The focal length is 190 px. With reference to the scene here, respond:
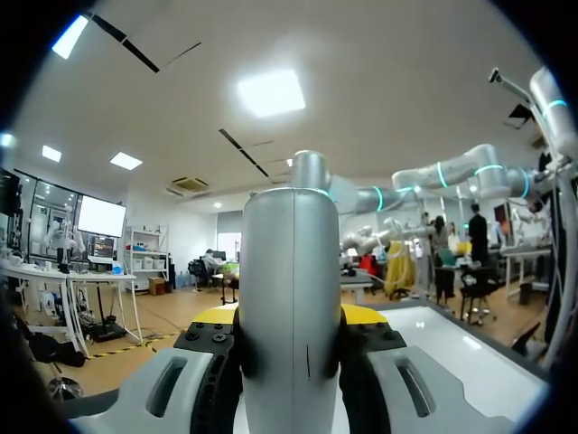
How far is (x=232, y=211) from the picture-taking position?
563.5 centimetres

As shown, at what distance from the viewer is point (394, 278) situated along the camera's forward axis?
313.3 cm

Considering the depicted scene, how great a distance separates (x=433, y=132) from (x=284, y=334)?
3.25 metres

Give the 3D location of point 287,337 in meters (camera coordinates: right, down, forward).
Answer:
(-0.002, 0.046, 0.068)

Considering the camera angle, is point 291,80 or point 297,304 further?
point 291,80

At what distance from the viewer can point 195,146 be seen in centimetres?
248.8

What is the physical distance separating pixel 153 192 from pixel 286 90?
429.8 cm

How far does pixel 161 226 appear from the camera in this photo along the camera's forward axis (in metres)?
4.10

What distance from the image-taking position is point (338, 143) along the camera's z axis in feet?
8.87

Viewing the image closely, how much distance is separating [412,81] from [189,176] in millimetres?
4103

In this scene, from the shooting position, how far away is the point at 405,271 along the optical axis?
3.06 meters

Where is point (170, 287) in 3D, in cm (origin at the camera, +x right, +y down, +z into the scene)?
(-300.9, 153.9, 378.0)

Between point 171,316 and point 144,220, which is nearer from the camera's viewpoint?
point 171,316

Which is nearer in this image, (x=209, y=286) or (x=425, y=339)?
(x=425, y=339)

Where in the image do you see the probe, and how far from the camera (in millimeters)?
(292, 299), 72 millimeters

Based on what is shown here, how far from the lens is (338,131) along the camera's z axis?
2.41 meters

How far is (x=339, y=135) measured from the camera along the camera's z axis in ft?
8.19

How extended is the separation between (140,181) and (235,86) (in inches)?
134.13
